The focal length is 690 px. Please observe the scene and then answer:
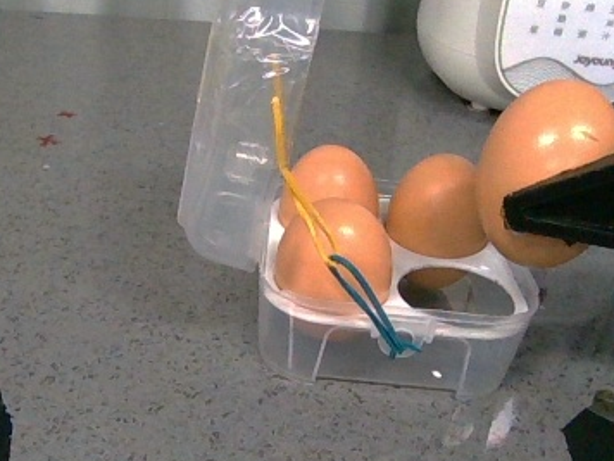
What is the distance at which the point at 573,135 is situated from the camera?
208 millimetres

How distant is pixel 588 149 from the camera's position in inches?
8.12

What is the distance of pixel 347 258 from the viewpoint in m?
0.235

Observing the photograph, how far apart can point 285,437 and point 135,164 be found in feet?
0.746

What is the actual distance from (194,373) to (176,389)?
0.035 ft

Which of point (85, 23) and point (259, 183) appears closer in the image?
point (259, 183)

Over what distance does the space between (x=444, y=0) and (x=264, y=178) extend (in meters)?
0.370

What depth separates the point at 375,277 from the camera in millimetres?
239

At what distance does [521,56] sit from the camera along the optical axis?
485 millimetres

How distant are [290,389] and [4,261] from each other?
5.80 inches

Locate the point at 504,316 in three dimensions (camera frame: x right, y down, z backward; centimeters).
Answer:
(6.8, 3.0, -24.7)

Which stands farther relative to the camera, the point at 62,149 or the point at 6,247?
the point at 62,149

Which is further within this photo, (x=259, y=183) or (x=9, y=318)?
(x=9, y=318)

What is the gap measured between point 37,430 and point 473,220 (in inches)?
7.02

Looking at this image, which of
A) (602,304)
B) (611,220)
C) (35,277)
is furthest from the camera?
(602,304)

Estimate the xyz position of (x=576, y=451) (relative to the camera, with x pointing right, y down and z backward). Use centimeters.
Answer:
(4.0, 3.3, -10.4)

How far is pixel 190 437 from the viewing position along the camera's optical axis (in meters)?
0.222

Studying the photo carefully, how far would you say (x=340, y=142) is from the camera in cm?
46.7

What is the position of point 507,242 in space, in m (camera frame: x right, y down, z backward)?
(0.062, 0.004, -0.223)

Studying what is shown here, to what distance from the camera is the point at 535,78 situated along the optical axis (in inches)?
19.36

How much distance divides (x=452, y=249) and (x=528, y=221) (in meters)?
0.072

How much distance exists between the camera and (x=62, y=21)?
0.692 meters

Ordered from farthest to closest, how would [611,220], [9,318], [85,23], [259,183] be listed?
1. [85,23]
2. [9,318]
3. [259,183]
4. [611,220]
